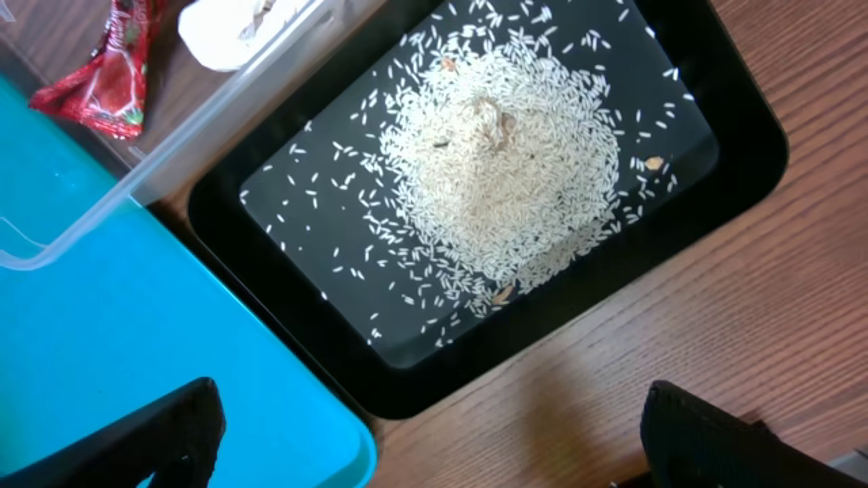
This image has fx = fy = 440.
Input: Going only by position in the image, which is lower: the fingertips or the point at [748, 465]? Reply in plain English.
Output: In the image, the point at [748, 465] appears lower than the fingertips.
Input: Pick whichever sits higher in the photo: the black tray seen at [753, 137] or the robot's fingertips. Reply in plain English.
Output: In the photo, the black tray seen at [753, 137] appears higher than the robot's fingertips.
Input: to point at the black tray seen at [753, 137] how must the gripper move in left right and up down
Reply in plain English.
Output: 6.5 inches right and 1.1 inches up in the end effector's frame.
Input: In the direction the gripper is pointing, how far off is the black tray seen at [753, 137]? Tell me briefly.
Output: Close to 6.1 inches.
